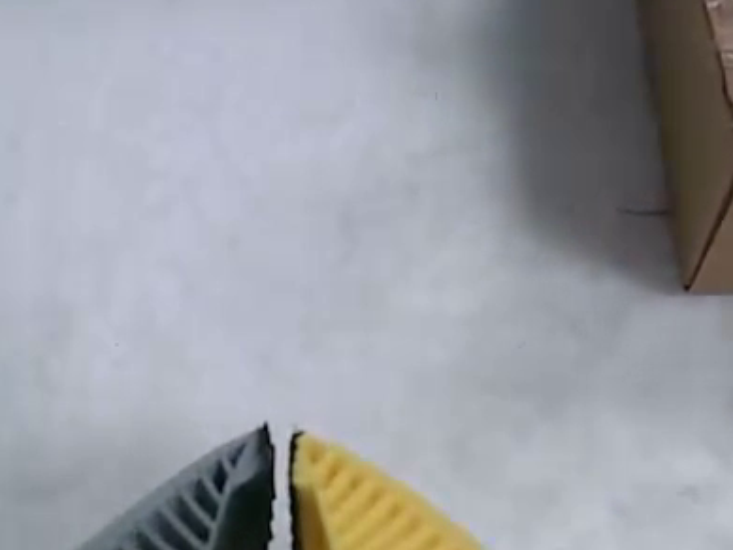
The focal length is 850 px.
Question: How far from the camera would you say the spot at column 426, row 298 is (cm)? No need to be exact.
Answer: 19 centimeters

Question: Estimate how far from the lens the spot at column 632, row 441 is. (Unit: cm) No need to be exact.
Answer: 17 centimeters

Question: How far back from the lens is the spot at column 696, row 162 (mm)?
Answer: 169 millimeters

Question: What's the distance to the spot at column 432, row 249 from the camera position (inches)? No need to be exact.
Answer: 8 inches

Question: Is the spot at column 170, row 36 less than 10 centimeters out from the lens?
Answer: no

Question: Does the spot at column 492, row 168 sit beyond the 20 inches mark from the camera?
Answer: no

